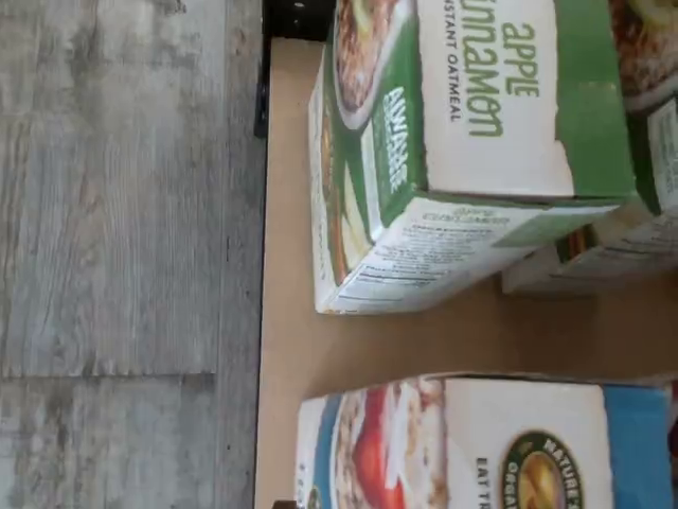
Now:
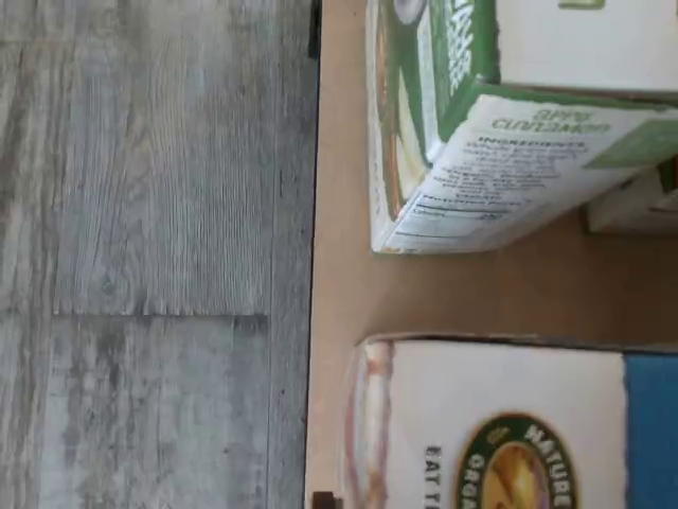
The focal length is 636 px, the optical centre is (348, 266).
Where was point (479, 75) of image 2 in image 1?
[413, 184]
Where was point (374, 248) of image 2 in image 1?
[318, 310]
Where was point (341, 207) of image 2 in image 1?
[287, 272]
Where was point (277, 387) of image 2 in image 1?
[222, 443]
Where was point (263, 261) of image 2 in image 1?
[210, 322]
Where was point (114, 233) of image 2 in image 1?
[65, 297]
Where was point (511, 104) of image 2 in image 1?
[436, 204]
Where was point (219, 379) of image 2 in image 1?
[167, 436]
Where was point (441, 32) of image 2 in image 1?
[382, 145]
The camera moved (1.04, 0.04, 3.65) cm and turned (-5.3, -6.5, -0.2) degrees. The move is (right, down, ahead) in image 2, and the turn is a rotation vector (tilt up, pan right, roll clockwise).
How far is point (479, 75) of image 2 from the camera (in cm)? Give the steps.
Match in image 1: (413, 184)
Lens distortion: small
Corrected for the turn = (413, 184) rotated by (5.3, 6.5, 0.2) degrees = (489, 121)
Disparity in y = 121 - 75 = 46 px
Pixels from centre = 121 - 266 = -145 px
Depth = (focal length * move down - pixels from centre * move ahead) / disparity = (636 * 0.04 - (-145) * 3.65) / 46 = (25.44 - (-529.25)) / 46 = 554.69 / 46 = 12.1 cm
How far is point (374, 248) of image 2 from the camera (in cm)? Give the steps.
Match in image 1: (318, 310)
Lens distortion: small
Corrected for the turn = (318, 310) rotated by (5.3, 6.5, 0.2) degrees = (390, 251)
Disparity in x = 390 - 374 = 16 px
Pixels from centre = 390 - 348 = 42 px
Depth = (focal length * move right - pixels from centre * move ahead) / disparity = (636 * 1.04 - 42 * 3.65) / 16 = (661.44 - 153.3) / 16 = 508.14 / 16 = 31.8 cm
